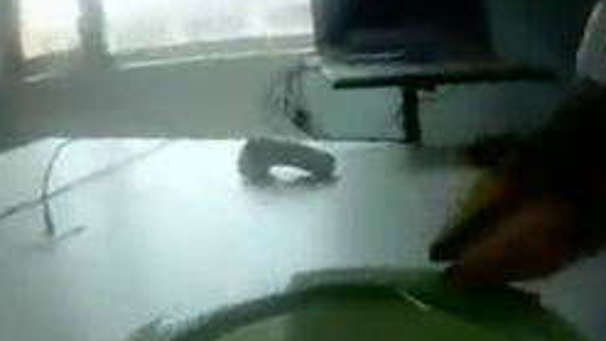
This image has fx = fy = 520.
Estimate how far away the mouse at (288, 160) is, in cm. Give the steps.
Actual size: about 13.0 cm
Endpoints: (239, 160), (337, 160)
Size in pixels = 337 - 239 = 98 px
Distance = focal length * actual size / size in pixels = 520 * 13.0 / 98 = 69.0 cm
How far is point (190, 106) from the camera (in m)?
1.497
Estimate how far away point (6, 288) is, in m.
0.399
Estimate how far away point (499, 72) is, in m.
0.711
